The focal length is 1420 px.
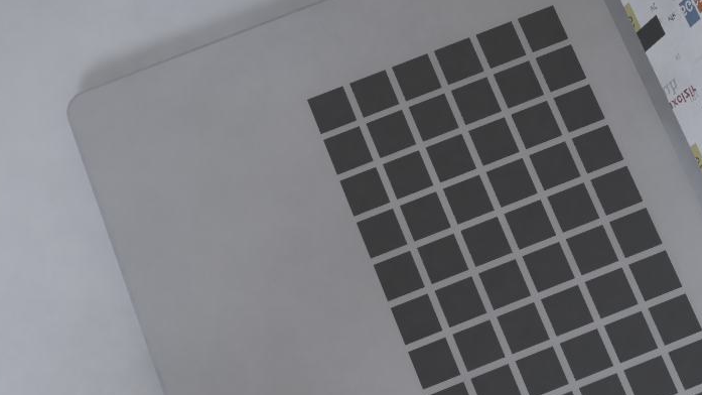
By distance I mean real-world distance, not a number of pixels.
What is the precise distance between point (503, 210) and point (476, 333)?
5.2cm

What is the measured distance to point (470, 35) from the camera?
0.599 m

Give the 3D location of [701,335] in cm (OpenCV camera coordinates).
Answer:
(13.8, 5.4, 56.0)

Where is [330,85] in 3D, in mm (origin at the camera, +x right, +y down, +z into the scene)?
(-8, -47, 597)

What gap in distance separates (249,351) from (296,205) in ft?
0.206

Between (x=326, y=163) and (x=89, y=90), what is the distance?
4.20 inches

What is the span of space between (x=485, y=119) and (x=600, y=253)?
7.3cm

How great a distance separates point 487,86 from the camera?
0.591 m

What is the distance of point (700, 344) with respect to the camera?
55.8cm

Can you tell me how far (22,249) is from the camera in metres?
0.599

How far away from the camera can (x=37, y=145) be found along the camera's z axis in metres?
0.611

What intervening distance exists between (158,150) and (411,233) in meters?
0.111

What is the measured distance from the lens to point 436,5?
0.603 metres

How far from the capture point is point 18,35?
62.4 cm

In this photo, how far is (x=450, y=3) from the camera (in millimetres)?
603

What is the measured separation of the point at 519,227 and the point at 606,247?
3.6cm

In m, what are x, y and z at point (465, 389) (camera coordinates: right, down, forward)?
(0.045, 0.075, 0.559)

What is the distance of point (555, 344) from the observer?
562 millimetres
